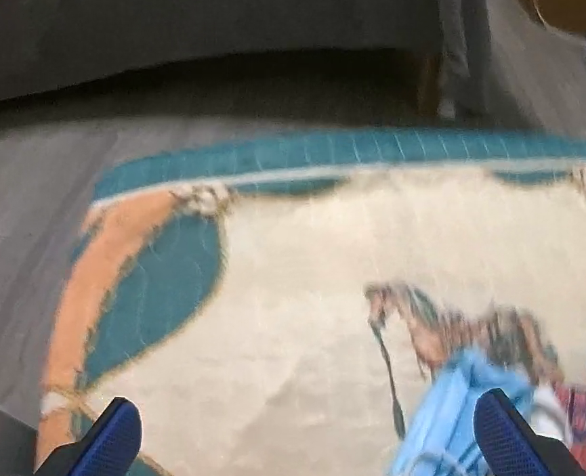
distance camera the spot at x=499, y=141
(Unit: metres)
It's about 0.328 metres away.
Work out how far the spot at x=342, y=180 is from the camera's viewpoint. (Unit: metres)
Somewhere near 0.309 metres.
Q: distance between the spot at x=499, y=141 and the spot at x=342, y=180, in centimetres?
roughly 15.1 centimetres
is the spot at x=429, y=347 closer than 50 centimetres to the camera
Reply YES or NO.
YES.
